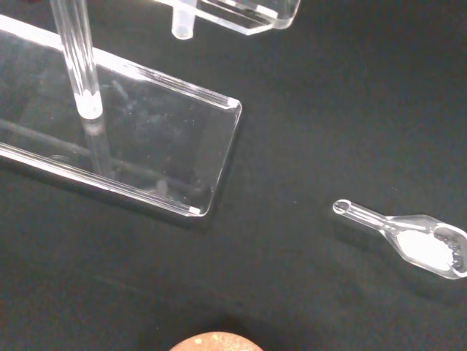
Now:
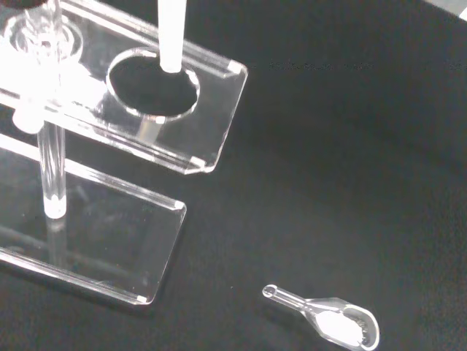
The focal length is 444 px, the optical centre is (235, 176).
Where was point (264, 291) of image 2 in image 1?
[335, 206]
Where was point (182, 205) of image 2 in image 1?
[237, 102]
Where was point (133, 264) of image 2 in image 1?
[182, 172]
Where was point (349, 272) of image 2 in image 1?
[438, 184]
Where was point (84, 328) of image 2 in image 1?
[131, 242]
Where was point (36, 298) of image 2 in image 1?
[76, 208]
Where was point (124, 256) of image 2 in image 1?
[172, 163]
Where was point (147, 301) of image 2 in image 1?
[200, 213]
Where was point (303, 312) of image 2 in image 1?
[382, 231]
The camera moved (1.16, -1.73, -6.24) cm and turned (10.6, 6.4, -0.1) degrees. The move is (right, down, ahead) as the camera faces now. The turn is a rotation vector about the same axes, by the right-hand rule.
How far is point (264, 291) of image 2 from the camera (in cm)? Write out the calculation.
Match in image 1: (335, 206)
Lens distortion: small
Corrected for the turn = (335, 206) rotated by (-10.6, -6.4, 0.1) degrees = (286, 289)
Disparity in x = 286 - 264 = 22 px
Pixels from centre = 286 - 235 = 51 px
Depth = (focal length · move right - pixels from centre · move ahead) / disparity = (444 · 1.16 - 51 · (-6.24)) / 22 = (515.04 - (-318.24)) / 22 = 833.28 / 22 = 37.9 cm
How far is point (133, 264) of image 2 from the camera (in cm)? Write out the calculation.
Match in image 1: (182, 172)
Lens distortion: small
Corrected for the turn = (182, 172) rotated by (-10.6, -6.4, 0.1) degrees = (129, 256)
Disparity in y = 256 - 264 = -8 px, too small to triangulate
Depth by eye ≈ 36.5 cm
